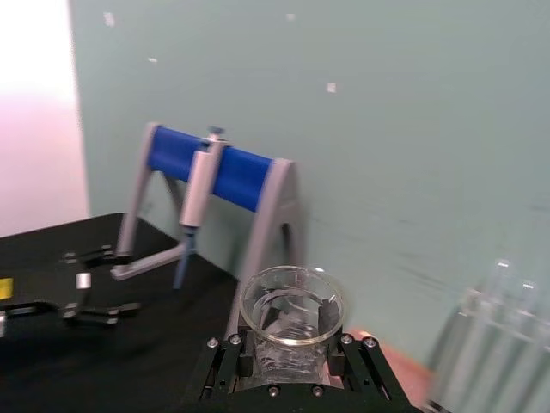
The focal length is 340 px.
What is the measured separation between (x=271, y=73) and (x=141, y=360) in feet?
1.43

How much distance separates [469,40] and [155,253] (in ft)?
2.08

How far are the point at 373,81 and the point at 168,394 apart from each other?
0.44 meters

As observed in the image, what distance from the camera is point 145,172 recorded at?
567 millimetres

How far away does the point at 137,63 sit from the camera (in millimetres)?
722

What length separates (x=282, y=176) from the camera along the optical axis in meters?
0.40

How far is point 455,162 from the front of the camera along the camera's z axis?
359 mm

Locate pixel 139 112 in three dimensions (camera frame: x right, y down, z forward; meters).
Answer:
(-0.300, -0.213, 0.759)

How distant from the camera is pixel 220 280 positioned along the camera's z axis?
0.64 metres

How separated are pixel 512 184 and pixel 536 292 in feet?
0.36

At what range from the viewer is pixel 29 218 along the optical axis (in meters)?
0.96

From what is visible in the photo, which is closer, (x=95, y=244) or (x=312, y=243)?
(x=312, y=243)

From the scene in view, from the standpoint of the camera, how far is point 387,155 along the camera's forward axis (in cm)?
40.7

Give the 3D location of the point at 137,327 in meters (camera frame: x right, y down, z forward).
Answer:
(-0.200, 0.177, 0.495)

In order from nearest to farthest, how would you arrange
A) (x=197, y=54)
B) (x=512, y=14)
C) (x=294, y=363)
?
1. (x=294, y=363)
2. (x=512, y=14)
3. (x=197, y=54)

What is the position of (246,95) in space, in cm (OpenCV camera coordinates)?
(-4.2, -17.6, 53.7)

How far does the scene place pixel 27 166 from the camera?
91.8cm

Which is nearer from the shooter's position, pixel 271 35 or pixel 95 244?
pixel 271 35

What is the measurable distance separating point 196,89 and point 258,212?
1.062ft

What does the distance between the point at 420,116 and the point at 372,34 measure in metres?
0.11

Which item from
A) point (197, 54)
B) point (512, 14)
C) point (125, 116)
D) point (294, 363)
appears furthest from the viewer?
point (125, 116)

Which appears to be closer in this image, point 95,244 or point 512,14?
point 512,14

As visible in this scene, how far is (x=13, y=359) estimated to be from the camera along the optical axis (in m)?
0.42
